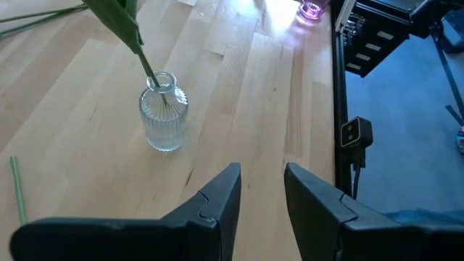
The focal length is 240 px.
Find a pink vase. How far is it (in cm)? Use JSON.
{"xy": [309, 11], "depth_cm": 57.4}
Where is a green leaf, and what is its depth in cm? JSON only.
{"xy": [114, 11], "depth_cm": 14.4}
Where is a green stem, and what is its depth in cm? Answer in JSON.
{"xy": [13, 162], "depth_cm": 29.1}
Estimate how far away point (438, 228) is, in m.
0.036
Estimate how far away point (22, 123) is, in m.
0.315
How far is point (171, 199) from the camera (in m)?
0.318
